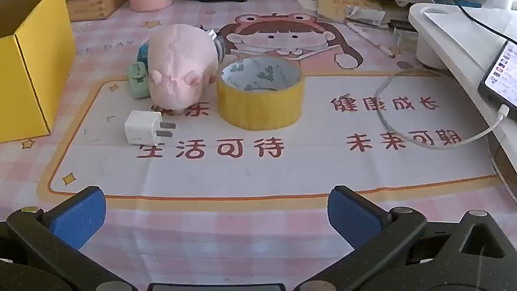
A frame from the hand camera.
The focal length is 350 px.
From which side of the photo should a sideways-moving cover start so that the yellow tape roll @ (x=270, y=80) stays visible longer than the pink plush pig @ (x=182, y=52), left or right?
left
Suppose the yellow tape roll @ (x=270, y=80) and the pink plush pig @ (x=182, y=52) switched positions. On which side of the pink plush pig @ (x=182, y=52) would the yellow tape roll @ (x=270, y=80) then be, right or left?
left
